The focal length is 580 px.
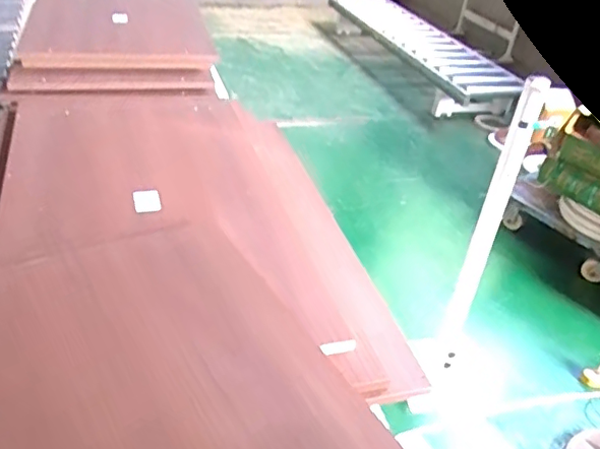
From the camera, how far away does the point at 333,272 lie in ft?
3.32

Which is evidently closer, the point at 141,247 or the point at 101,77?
the point at 141,247

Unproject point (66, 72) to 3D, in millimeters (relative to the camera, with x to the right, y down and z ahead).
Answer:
(-596, -388, 1469)

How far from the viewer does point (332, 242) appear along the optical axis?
1.05 meters

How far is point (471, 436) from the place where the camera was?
1.87 m

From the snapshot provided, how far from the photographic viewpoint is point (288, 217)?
1.09 meters

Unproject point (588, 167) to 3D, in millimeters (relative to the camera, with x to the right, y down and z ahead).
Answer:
(1321, -263, 2639)

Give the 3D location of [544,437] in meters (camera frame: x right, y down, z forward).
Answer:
(0.808, 0.704, 1.903)

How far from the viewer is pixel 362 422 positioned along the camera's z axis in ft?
2.20

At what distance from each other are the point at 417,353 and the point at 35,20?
5.311ft

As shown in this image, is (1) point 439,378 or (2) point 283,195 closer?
(2) point 283,195

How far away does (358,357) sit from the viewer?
2.668 ft

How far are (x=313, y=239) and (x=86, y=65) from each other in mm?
852

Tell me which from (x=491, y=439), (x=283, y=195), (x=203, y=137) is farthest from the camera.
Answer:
(x=491, y=439)

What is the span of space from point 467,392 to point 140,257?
1.41 m

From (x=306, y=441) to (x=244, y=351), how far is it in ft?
0.49

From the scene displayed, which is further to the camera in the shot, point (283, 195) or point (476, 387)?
point (476, 387)

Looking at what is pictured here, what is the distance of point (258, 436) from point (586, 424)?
172.9 cm

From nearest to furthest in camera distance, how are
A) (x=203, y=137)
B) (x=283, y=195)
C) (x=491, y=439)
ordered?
1. (x=283, y=195)
2. (x=203, y=137)
3. (x=491, y=439)

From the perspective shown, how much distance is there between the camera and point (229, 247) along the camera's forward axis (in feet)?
3.34

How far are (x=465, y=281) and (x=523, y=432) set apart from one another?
0.55m

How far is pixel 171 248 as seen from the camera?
964 millimetres

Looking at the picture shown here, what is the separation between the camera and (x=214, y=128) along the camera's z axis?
1315mm
